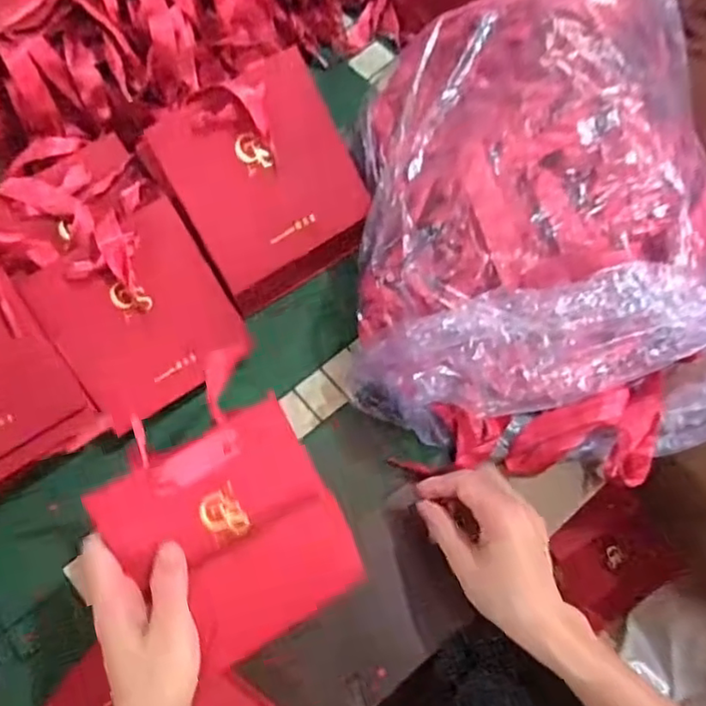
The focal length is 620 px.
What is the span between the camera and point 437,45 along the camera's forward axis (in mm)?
562

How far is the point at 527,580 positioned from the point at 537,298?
7.67 inches

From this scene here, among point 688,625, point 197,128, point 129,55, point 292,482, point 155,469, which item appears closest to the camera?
point 155,469

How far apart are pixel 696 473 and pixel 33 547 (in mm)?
854

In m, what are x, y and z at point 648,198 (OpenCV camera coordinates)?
(0.195, -0.095, 0.477)

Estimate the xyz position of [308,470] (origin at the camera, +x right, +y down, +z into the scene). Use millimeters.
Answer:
(-31, 80, 398)

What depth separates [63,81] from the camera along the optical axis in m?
0.553

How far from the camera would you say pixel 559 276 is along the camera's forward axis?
19.29 inches

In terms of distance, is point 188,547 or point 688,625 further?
point 688,625

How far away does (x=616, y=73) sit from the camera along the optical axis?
0.517 meters

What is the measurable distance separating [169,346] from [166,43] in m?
0.257

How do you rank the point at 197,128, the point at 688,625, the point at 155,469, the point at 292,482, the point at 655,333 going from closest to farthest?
the point at 155,469 < the point at 292,482 < the point at 655,333 < the point at 197,128 < the point at 688,625

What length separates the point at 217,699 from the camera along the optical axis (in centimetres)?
41.0

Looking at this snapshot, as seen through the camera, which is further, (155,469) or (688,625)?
(688,625)

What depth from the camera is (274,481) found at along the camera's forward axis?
39.0 cm

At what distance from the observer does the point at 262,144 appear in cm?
52.8

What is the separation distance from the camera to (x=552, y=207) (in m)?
0.486

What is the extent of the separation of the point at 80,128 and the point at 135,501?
383 mm

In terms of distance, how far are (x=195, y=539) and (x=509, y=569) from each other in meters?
0.215

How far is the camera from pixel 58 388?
0.471m

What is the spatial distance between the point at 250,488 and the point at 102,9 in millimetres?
429

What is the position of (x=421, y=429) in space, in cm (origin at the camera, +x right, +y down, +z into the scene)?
(5.4, 6.9, 52.4)
